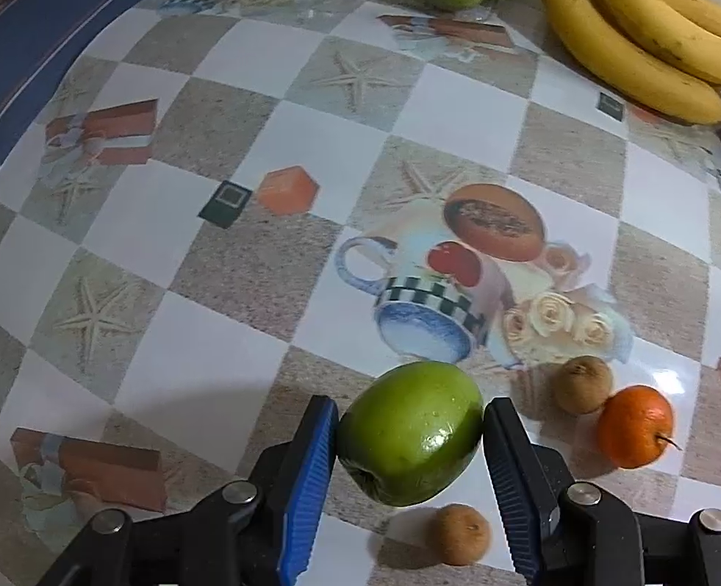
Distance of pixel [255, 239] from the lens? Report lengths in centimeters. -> 21.3
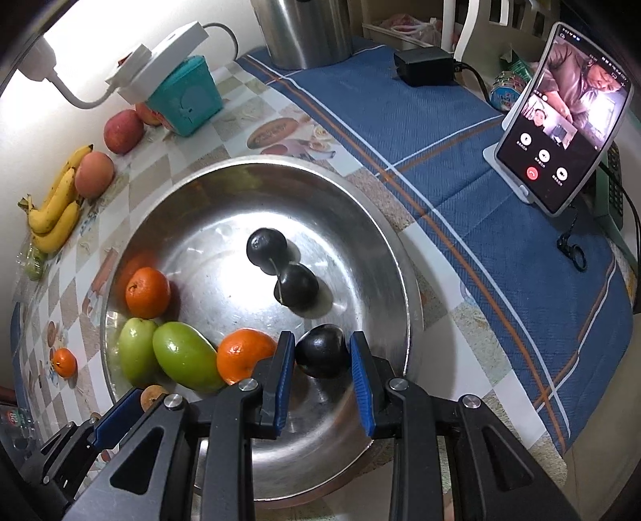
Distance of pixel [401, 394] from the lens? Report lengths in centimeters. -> 7.3
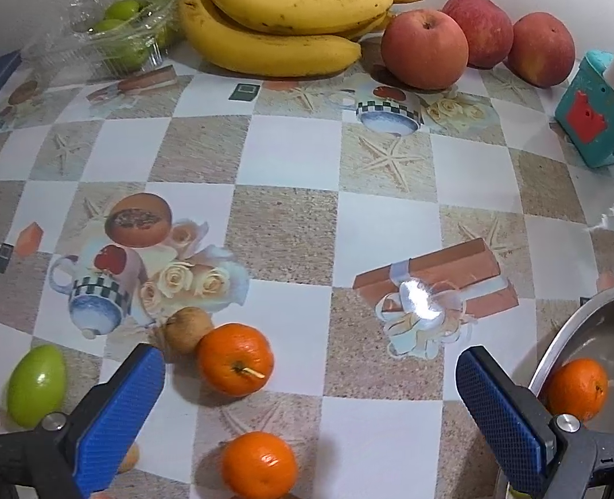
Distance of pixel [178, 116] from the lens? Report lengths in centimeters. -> 25.4
